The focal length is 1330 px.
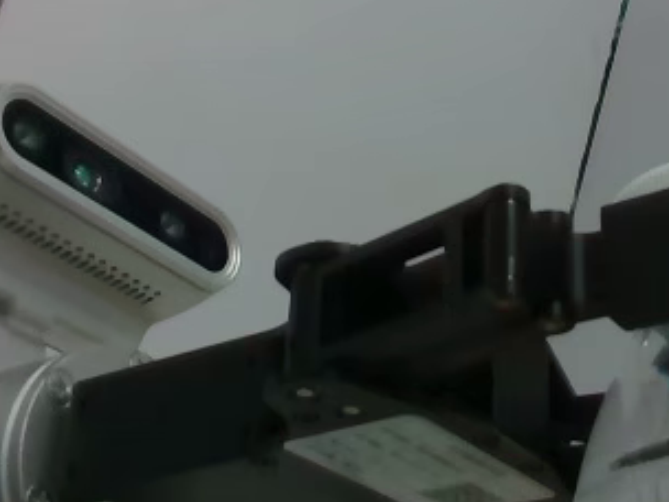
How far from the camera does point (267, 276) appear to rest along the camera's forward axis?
2.834 ft

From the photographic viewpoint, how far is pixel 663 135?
34.07 inches

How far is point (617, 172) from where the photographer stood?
0.904 meters

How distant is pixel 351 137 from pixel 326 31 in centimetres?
7.0

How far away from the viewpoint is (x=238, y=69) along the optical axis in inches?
33.91

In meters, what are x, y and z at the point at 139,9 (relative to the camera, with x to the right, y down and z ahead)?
(-0.118, -0.148, 0.843)

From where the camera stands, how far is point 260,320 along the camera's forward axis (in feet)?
2.828

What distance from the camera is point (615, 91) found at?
0.939 metres

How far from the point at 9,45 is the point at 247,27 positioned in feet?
0.474

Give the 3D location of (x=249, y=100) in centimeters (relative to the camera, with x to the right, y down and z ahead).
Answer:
(-5.3, -9.6, 86.3)

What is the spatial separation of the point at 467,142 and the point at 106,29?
0.248 m

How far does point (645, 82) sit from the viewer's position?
90.3 cm

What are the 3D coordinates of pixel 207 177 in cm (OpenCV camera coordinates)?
(-7.9, -4.6, 85.3)

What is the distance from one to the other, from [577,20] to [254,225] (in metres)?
0.281

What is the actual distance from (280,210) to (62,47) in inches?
6.45

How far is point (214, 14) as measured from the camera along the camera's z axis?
85.8 cm

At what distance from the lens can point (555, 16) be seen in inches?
36.93
